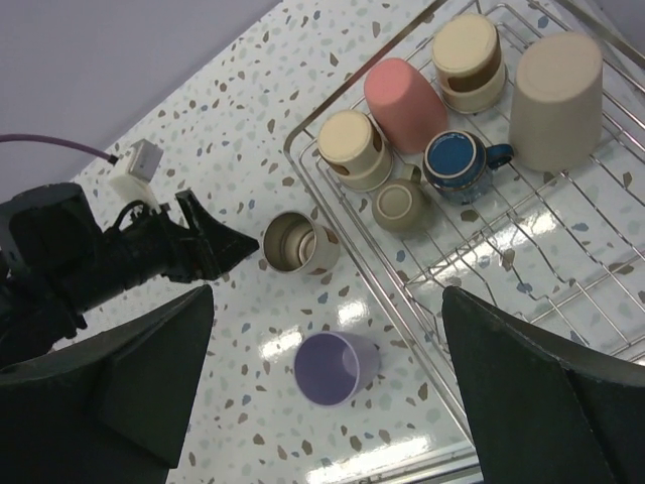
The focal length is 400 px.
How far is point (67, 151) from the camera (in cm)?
79.1
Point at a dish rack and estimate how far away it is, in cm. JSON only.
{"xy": [547, 247], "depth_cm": 43.5}
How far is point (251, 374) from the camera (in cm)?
57.5
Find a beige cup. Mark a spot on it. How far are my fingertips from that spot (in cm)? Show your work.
Where the fingertips would meet: pixel (326, 296), depth ≈ 14.9 cm
Beige cup: pixel (556, 110), depth ≈ 31.6 cm
Ahead = object depth - fingertip depth = 31.6 - 14.9 = 16.7 cm
Right of the fingertips ≈ 18.4 cm
Down from the fingertips ≈ -12.9 cm
Total distance = √(ahead² + right² + down²) = √(16.7² + 18.4² + (-12.9)²) = 28.0 cm
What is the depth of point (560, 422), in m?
0.070
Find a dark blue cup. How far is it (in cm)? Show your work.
Pixel: (460, 165)
Edge pixels: (439, 192), (479, 140)
Size in pixels = √((479 - 439)² + (192 - 140)²) = 66 px
Physical size ≈ 6.2 cm
Distance = focal length × physical size / size in pixels = 400 × 6.2 / 66 = 37.6 cm
